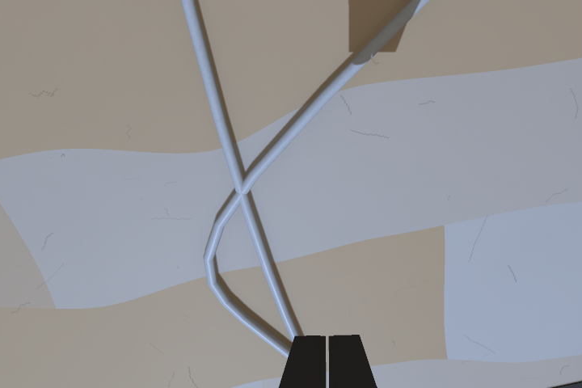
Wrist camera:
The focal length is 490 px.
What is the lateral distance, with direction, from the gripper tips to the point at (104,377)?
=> Left by 8.9 centimetres.
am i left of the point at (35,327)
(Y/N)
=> N.
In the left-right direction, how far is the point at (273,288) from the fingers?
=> Left by 1.9 centimetres.
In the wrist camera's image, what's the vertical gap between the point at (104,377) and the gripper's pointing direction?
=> Down by 6.5 centimetres.
